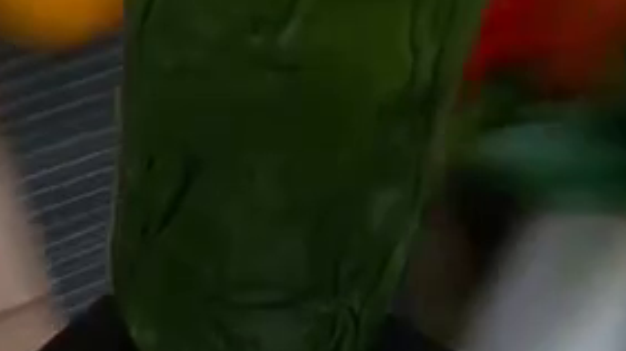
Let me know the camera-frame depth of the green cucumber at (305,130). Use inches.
3 inches.
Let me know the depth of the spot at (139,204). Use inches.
3 inches.
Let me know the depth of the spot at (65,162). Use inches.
11 inches.
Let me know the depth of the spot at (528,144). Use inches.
10 inches.
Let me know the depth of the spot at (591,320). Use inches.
10 inches.
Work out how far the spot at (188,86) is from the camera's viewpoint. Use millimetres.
66 millimetres.
